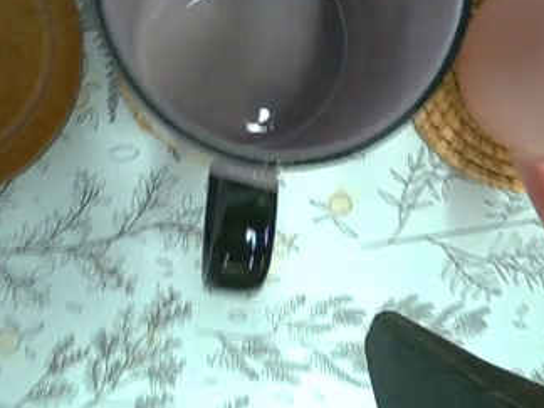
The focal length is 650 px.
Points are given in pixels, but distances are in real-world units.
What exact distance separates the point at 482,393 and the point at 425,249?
0.531ft

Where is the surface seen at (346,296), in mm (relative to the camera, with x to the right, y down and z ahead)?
(28, 35, 253)

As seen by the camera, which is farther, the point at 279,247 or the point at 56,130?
the point at 279,247

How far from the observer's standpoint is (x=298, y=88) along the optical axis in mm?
232

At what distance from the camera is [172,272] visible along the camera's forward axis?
241 millimetres

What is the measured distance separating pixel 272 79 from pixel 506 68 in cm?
7.4

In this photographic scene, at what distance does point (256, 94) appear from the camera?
0.232 meters

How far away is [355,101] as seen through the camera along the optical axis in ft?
0.667

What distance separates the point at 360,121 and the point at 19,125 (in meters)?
0.120

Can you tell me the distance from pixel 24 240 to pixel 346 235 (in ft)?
0.395

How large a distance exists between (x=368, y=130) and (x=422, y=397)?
64 millimetres

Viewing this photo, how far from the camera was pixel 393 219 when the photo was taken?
256mm

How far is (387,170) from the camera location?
255 millimetres

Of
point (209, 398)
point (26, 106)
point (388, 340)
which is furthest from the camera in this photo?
point (209, 398)

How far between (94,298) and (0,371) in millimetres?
45

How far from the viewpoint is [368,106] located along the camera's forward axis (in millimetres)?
184

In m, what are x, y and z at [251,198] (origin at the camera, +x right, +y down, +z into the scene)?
(-0.006, -0.001, 0.162)

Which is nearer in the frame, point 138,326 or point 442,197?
point 138,326

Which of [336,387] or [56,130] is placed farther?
[336,387]

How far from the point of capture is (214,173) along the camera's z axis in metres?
0.162

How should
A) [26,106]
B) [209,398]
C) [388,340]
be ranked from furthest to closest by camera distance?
[209,398], [26,106], [388,340]

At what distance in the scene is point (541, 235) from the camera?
0.267 meters

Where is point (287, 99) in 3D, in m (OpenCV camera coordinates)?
(0.005, -0.036, 0.232)
